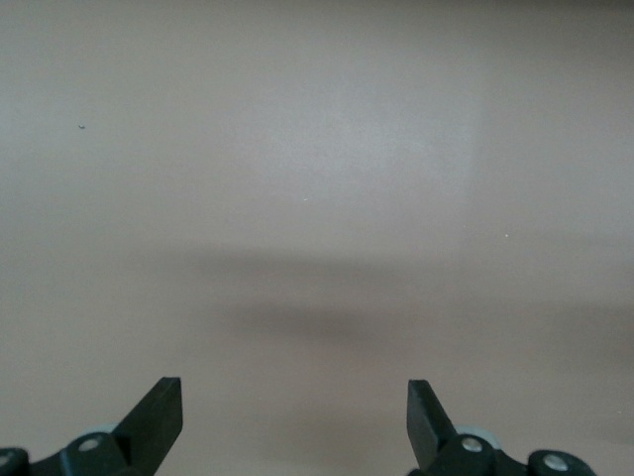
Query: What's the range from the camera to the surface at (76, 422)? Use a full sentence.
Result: The z-distance from the camera to the surface at (76, 422) is 56.1 cm.
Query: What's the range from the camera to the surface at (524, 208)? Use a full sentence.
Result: The z-distance from the camera to the surface at (524, 208) is 50.6 cm.
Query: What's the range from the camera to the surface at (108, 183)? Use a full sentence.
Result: The z-distance from the camera to the surface at (108, 183) is 51.3 cm.
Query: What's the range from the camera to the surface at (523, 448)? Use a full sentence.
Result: The z-distance from the camera to the surface at (523, 448) is 55.2 cm.
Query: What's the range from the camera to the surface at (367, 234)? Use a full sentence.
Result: The z-distance from the camera to the surface at (367, 234) is 51.5 cm.
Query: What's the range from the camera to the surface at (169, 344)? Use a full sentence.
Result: The z-distance from the camera to the surface at (169, 344) is 54.3 cm.
